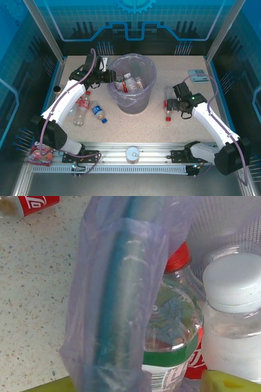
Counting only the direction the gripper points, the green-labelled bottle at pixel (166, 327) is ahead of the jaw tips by 5.8 centimeters.
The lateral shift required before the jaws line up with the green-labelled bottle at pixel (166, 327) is 0.8 centimeters to the right.
